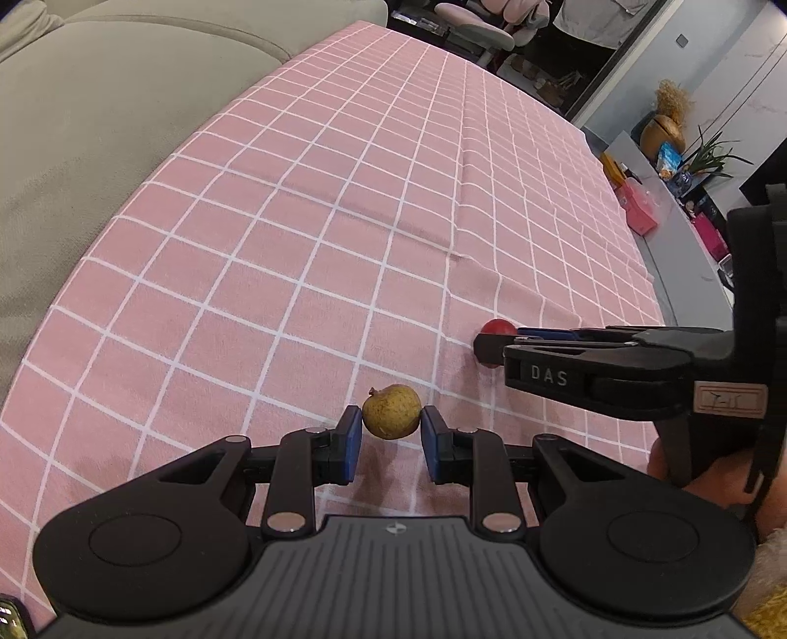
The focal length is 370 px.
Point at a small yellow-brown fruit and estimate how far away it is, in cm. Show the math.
Position in the image: (392, 412)
Opposite edges: (387, 386), (397, 439)
Apparent span = sqrt((397 - 387)^2 + (439 - 386)^2) = 54 px
Actual span ≈ 2.3 cm
Depth = focal length * actual span / apparent span = 370 * 2.3 / 54 = 15.8 cm
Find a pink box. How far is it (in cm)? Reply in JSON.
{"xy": [640, 217], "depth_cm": 158.7}
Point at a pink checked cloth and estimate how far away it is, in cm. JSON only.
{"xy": [345, 221], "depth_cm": 25.7}
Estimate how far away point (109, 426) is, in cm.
13.4
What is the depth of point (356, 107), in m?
0.355
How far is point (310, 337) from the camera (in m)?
0.203
